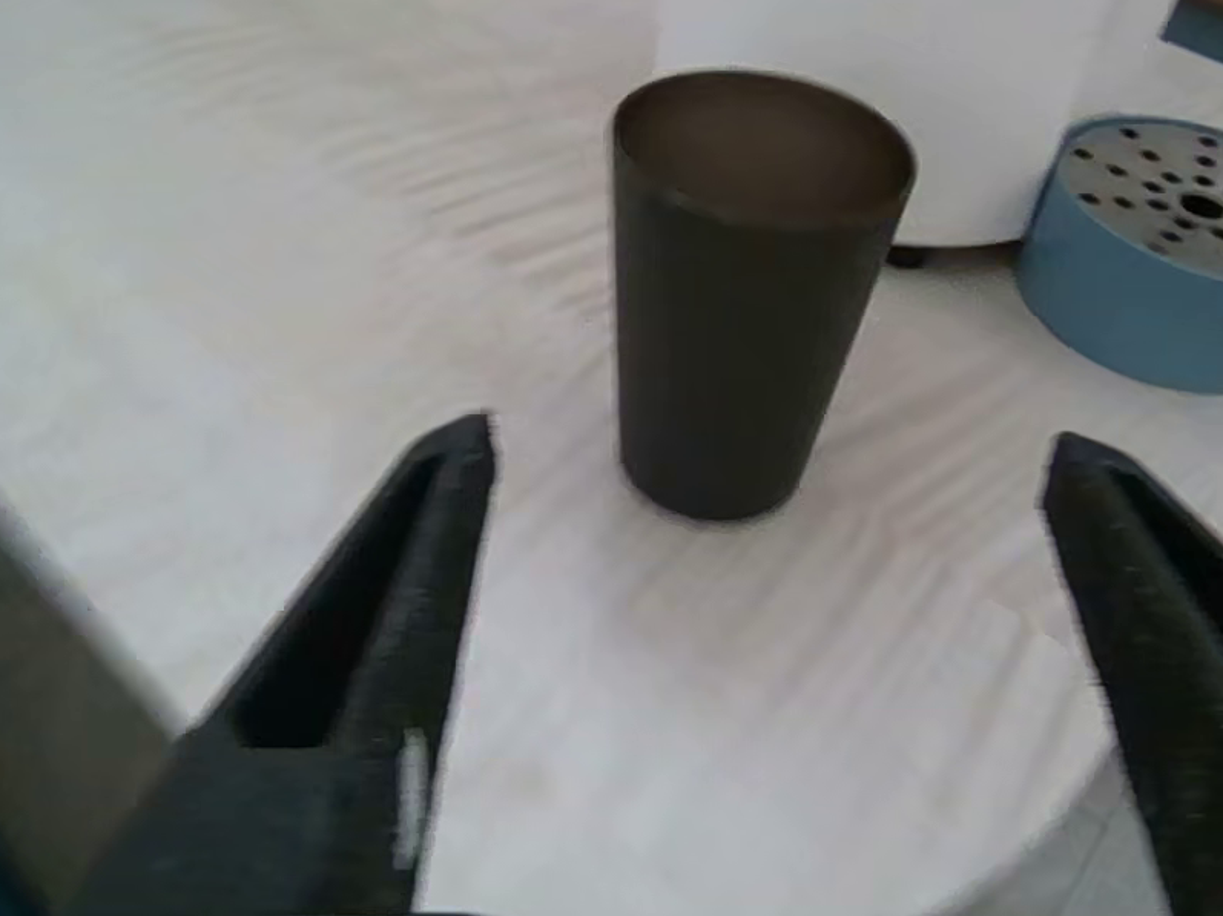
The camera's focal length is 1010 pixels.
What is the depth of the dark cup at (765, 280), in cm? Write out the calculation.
Physical size ≈ 13.1 cm
Opposite edges: (760, 73), (771, 508)
Size in the image = √((771 - 760)² + (508 - 73)²) = 435 px
Depth = focal length · physical size / size in the image = 1010 · 13.1 / 435 = 30.4 cm
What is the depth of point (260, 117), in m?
0.51
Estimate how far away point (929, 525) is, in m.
0.35
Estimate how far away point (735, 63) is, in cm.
40.8
